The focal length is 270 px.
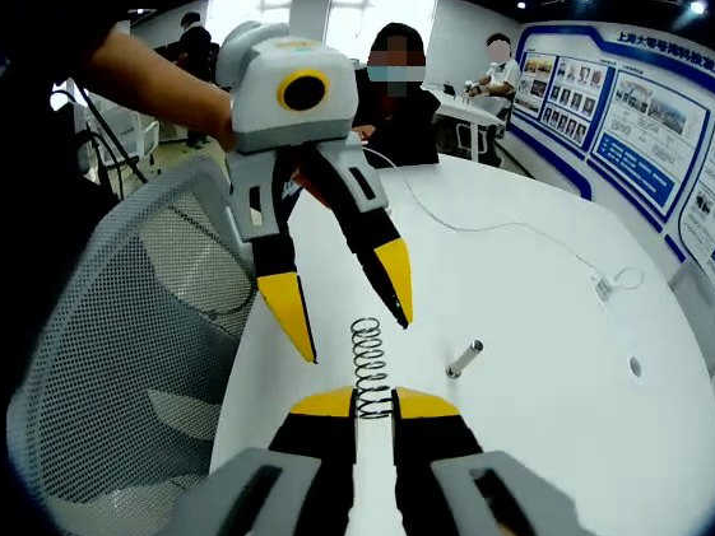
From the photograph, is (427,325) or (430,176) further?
(430,176)

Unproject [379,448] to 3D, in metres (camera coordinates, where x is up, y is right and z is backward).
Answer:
(-0.155, 0.016, -0.193)

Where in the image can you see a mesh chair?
(129, 331)

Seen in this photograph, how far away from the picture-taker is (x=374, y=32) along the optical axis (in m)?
3.011

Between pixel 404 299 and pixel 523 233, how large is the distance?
0.444 meters

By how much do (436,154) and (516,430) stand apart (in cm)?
64.0

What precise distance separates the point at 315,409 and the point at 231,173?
5.20 inches

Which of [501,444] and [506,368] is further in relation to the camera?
[506,368]

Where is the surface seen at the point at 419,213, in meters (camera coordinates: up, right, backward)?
(0.097, 0.110, -0.462)

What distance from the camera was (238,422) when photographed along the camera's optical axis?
194 millimetres

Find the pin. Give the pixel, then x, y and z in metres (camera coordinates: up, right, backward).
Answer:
(464,358), at (-0.084, 0.097, -0.223)

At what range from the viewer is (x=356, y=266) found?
34.8 cm

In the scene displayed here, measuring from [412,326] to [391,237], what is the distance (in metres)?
0.161

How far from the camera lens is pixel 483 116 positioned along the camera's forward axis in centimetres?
170.0

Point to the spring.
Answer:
(368,360)

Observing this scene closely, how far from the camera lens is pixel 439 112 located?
5.801ft

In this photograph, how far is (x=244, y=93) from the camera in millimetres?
107

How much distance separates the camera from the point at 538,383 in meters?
0.240

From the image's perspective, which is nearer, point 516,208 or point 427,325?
point 427,325

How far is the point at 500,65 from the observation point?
177.4 cm
